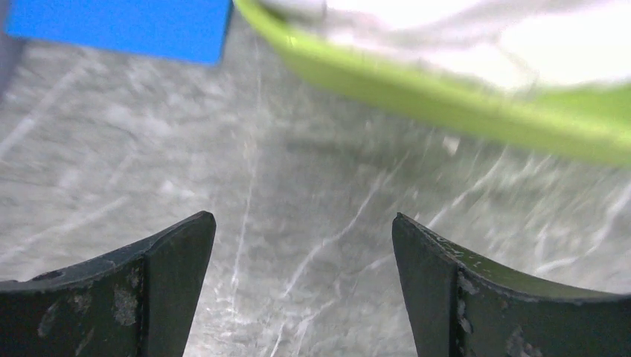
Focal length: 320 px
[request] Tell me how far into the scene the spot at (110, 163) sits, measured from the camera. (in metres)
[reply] 0.221
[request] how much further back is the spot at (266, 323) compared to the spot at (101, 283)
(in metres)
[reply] 0.131
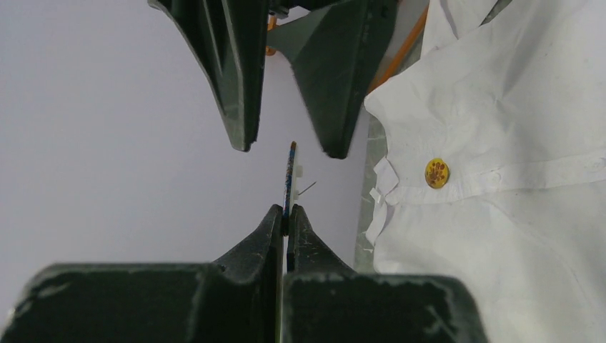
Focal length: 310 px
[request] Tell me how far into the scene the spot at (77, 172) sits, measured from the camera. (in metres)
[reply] 0.596
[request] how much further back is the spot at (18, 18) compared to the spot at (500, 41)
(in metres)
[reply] 0.229
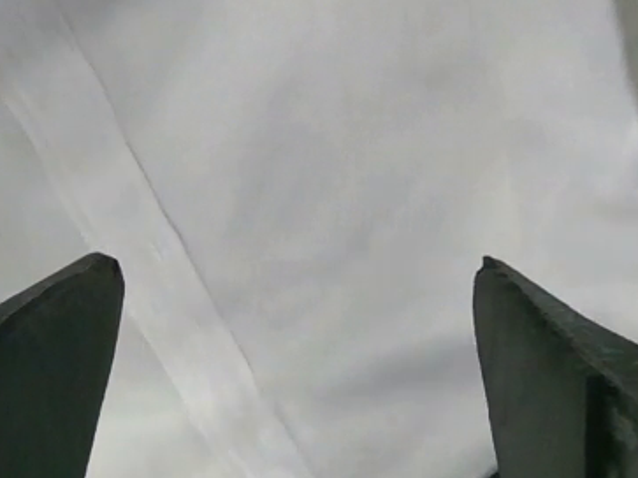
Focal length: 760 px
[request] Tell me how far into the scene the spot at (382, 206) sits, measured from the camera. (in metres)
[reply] 0.299
